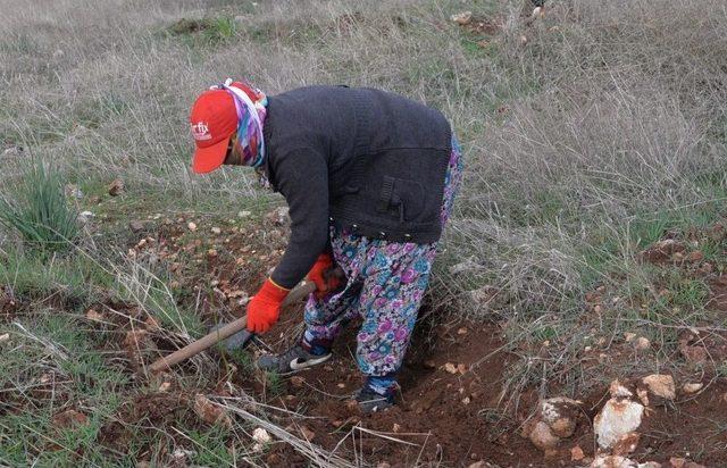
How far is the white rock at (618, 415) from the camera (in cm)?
219.5
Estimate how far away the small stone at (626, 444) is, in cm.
213.7
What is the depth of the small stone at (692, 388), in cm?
224.1
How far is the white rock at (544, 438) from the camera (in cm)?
230.5
